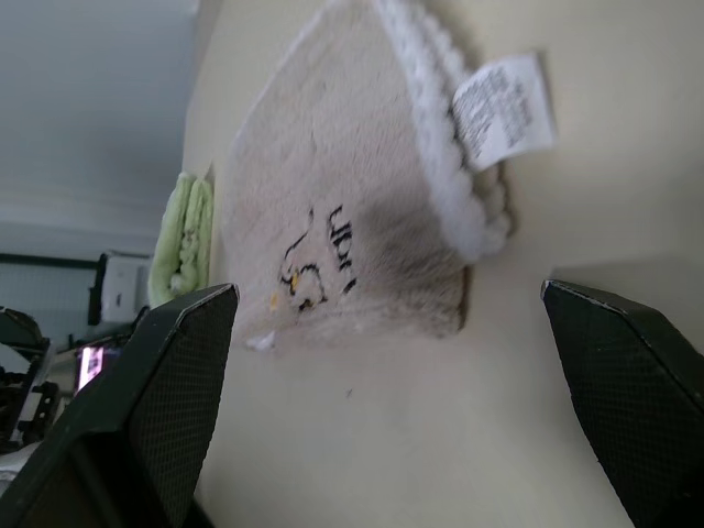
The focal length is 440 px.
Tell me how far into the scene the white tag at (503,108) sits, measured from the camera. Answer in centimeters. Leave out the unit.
10.7
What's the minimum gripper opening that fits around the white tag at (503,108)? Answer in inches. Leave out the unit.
0.9
